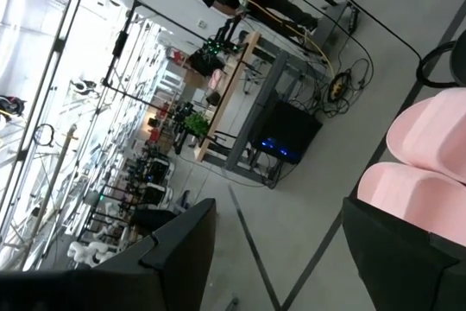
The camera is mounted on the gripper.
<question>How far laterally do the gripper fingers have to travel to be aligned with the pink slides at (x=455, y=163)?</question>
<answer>Right 7.3 inches.</answer>
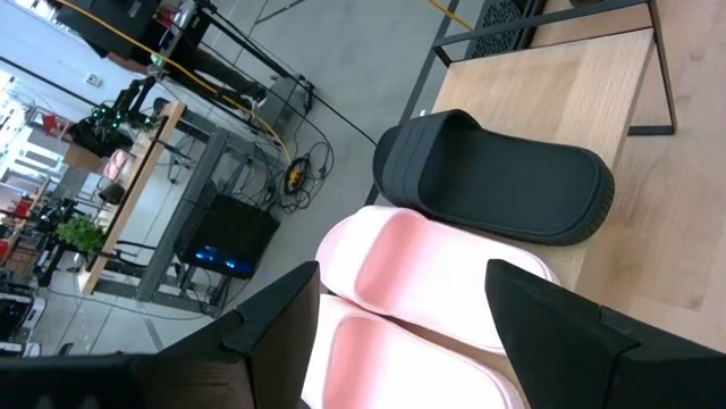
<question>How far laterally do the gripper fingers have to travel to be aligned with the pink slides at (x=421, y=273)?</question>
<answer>Right 1.4 inches.</answer>
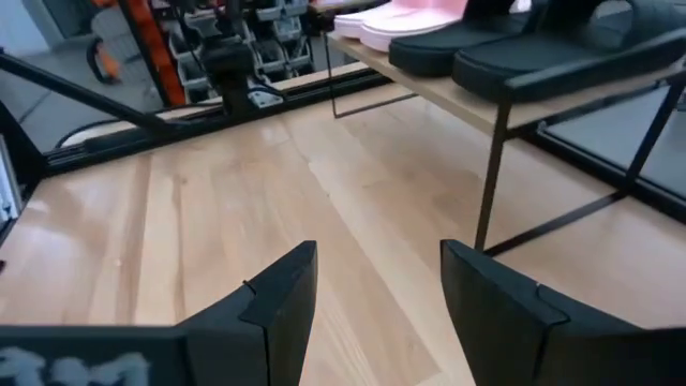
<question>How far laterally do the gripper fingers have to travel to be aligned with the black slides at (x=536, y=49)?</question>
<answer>Right 6.0 inches.</answer>
